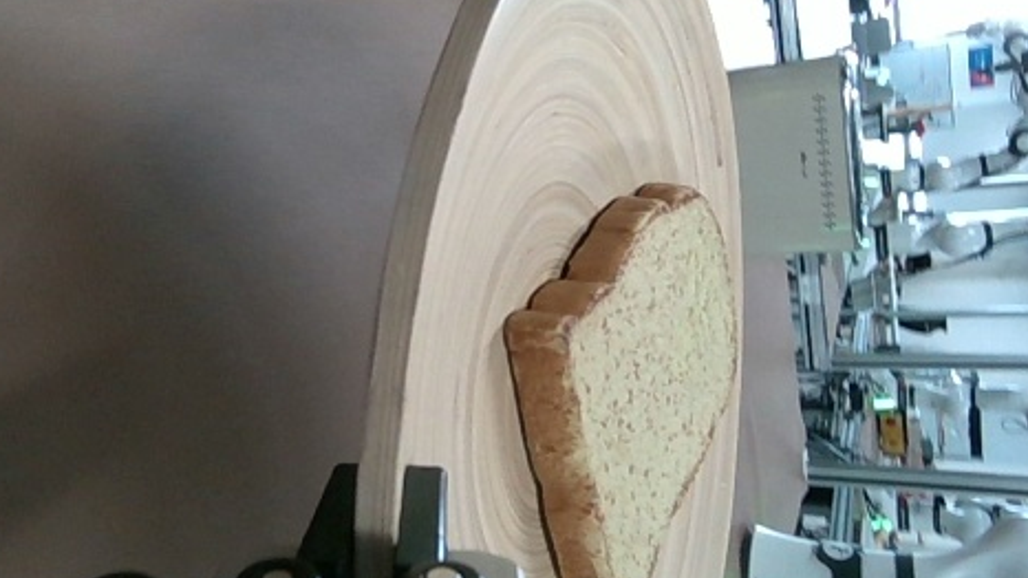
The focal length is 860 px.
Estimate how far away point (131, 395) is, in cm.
29.2
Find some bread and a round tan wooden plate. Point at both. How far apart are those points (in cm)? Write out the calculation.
Bread: at (623, 349), depth ≈ 26.9 cm
Round tan wooden plate: at (579, 89), depth ≈ 25.7 cm
Offset in the image plane ≈ 8.1 cm
Depth offset = 26.9 − 25.7 = 1.2 cm
Total distance = √(offset in the image plane² + depth offset²) = √(8.1² + 1.2²) = 8.2 cm
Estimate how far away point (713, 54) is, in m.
0.328
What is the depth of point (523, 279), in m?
0.250
